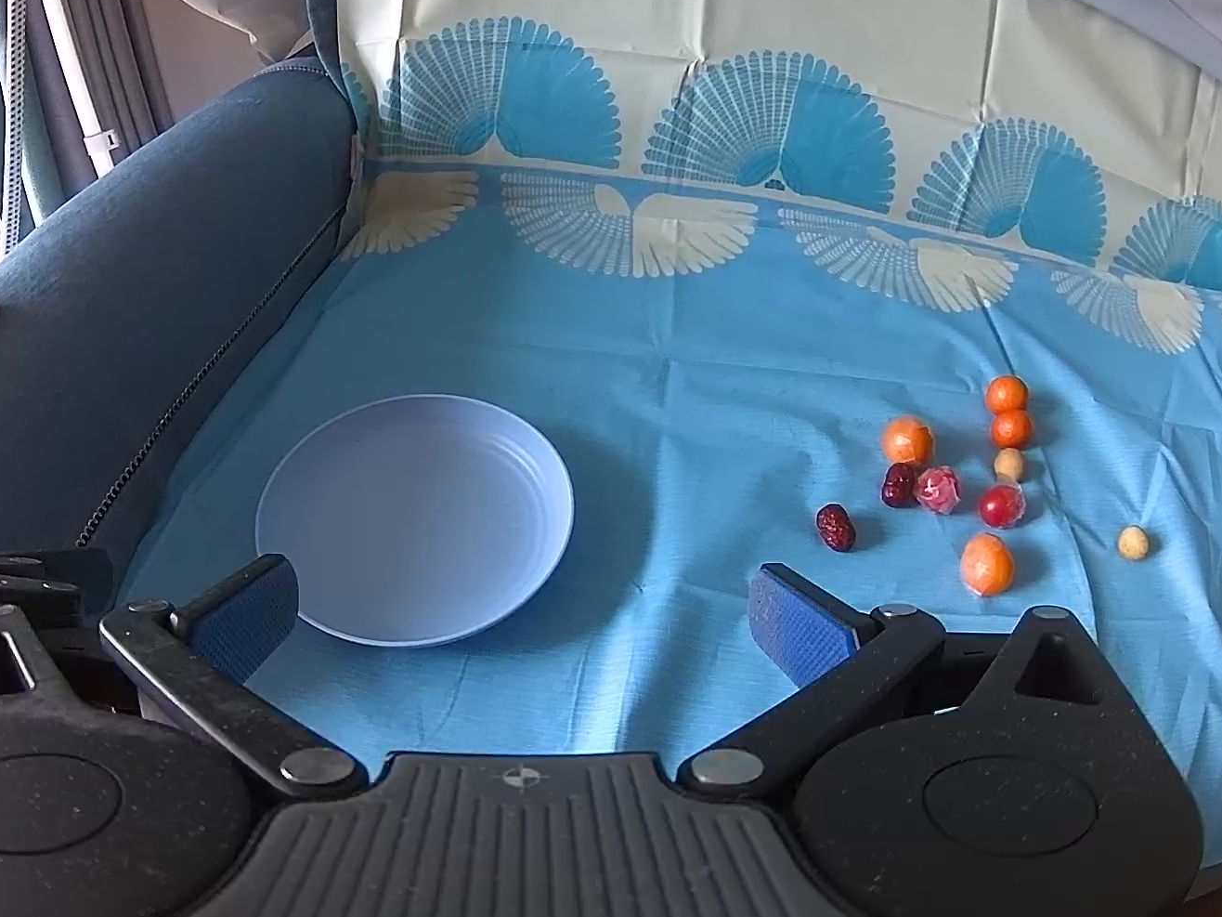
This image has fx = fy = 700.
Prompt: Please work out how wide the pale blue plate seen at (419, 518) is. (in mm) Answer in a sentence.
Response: The pale blue plate seen at (419, 518) measures 194 millimeters across.

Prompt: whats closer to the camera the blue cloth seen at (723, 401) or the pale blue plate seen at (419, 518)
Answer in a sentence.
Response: In the depth comparison of the blue cloth seen at (723, 401) and the pale blue plate seen at (419, 518), the closer one is the pale blue plate.

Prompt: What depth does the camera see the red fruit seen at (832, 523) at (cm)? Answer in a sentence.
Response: Seen from the camera, the red fruit seen at (832, 523) lies at a depth of 39.5 centimeters.

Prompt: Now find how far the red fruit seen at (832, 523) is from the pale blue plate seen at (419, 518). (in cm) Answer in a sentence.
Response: The distance separating the pale blue plate seen at (419, 518) and the red fruit seen at (832, 523) is roughly 25.8 centimeters.

